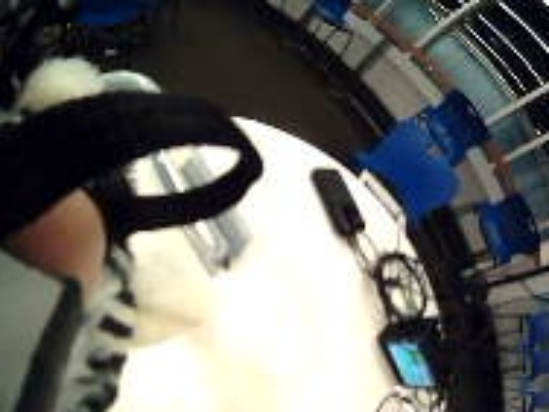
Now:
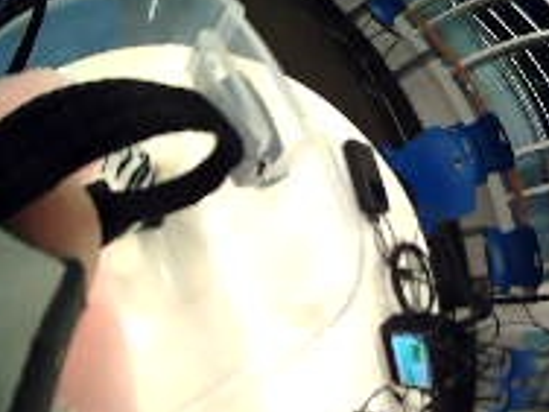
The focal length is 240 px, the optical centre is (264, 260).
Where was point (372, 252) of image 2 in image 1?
[355, 272]
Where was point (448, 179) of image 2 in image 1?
[427, 168]
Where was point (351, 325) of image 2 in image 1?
[347, 345]
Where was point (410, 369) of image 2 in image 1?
[412, 372]
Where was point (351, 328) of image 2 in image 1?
[348, 347]
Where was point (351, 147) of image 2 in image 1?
[319, 176]
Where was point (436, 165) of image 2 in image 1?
[413, 156]
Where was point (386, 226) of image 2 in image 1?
[366, 241]
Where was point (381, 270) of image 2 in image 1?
[366, 286]
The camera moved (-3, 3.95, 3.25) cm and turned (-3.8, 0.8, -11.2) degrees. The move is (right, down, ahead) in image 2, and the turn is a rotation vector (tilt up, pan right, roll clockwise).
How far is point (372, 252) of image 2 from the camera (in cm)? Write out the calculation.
Same point in image 1: (355, 272)
Lens distortion: too large to triangulate
Depth ≈ 39.0 cm
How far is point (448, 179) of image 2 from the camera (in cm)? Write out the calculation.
Same point in image 1: (427, 168)
Lens distortion: too large to triangulate
Depth ≈ 76.7 cm
